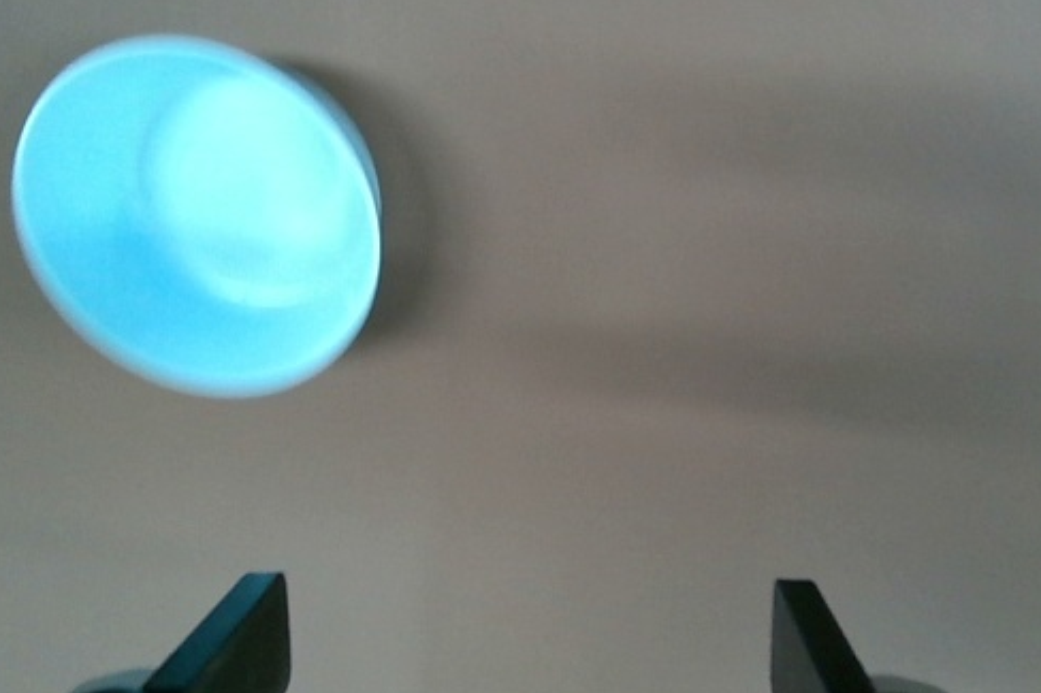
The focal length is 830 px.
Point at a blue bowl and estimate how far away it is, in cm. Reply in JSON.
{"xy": [195, 188], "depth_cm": 30.8}
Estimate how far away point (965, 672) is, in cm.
39.1
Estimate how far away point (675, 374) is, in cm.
33.5
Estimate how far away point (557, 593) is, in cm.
38.0
